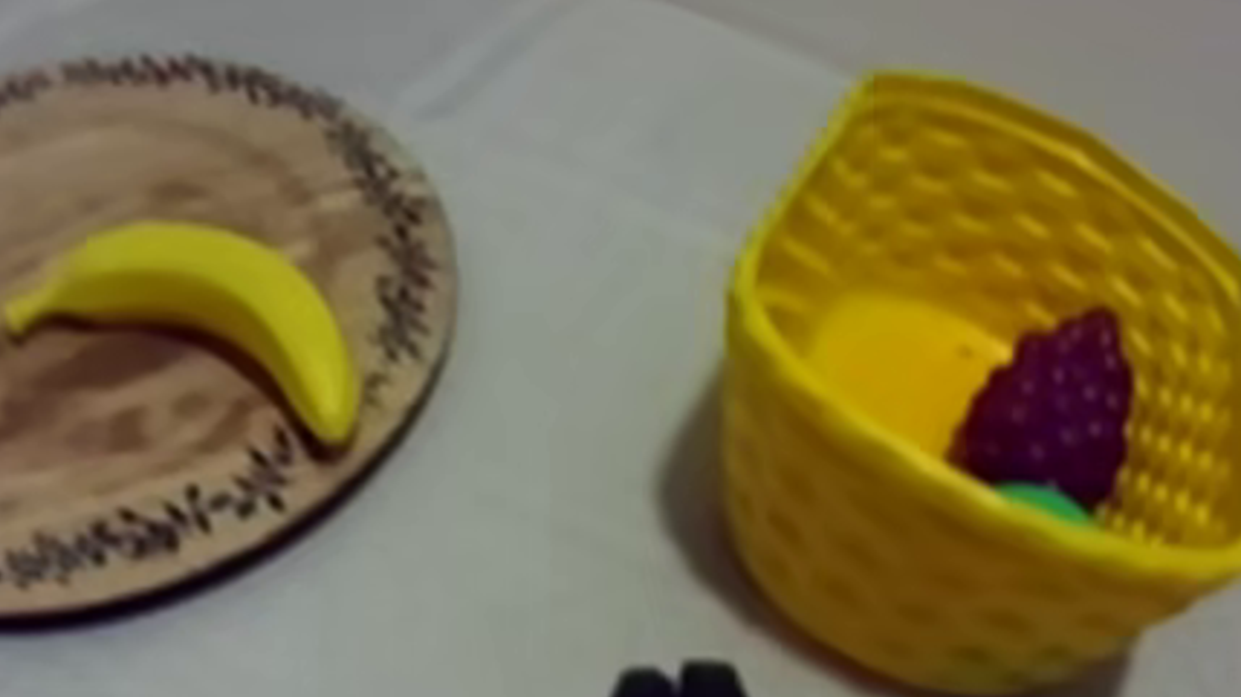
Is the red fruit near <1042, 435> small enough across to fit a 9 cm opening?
yes
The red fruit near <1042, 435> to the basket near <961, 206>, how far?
11.1 cm
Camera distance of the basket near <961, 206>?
44.7 cm
